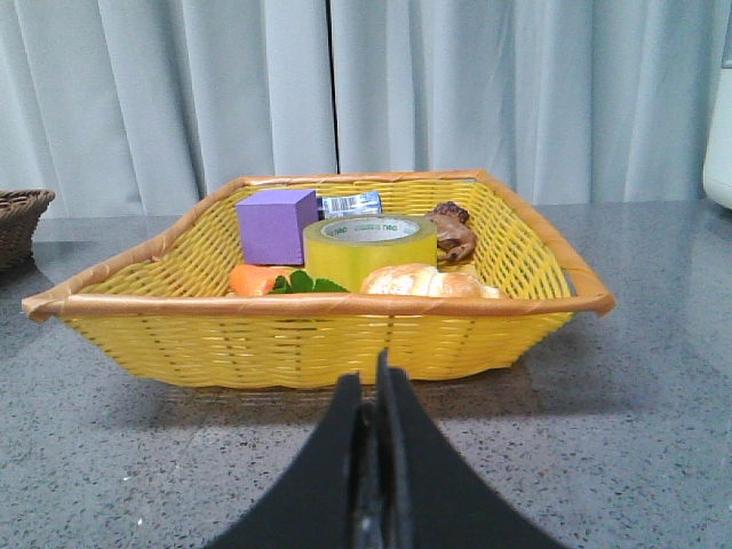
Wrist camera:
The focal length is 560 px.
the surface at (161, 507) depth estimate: 10.0 in
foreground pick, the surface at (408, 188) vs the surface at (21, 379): the surface at (21, 379)
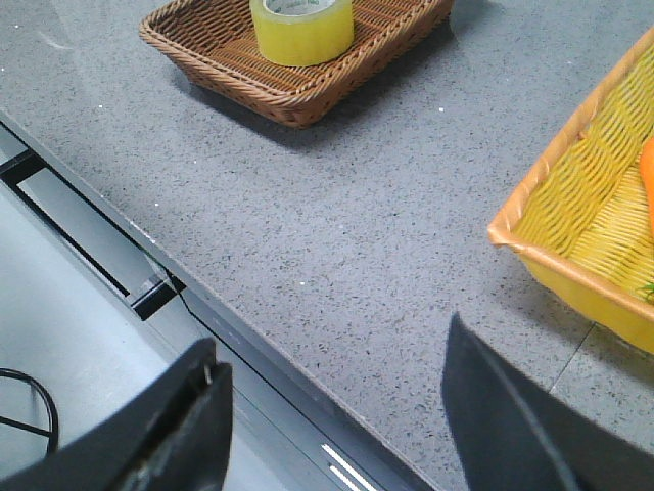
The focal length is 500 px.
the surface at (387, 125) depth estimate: 19.5 in
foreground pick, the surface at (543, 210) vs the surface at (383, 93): the surface at (543, 210)
